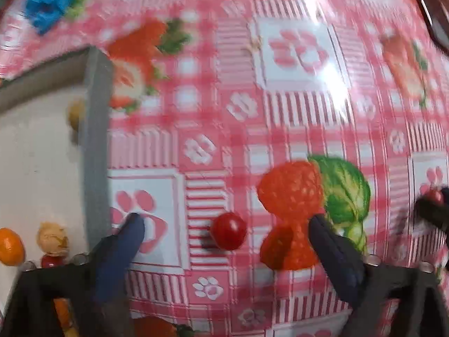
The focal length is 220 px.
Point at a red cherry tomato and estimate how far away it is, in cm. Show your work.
Position in the image: (228, 231)
Edges: (213, 241), (245, 222)
Span in the image = sqrt((245 - 213)^2 + (241 - 222)^2) = 37 px
Real span: about 2.1 cm
Depth = focal length * real span / span in the image = 220 * 2.1 / 37 = 12.5 cm
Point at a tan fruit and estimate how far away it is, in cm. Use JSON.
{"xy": [52, 237], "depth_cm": 11.3}
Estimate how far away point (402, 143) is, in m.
0.14
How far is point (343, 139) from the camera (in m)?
0.14
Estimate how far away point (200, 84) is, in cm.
14.6
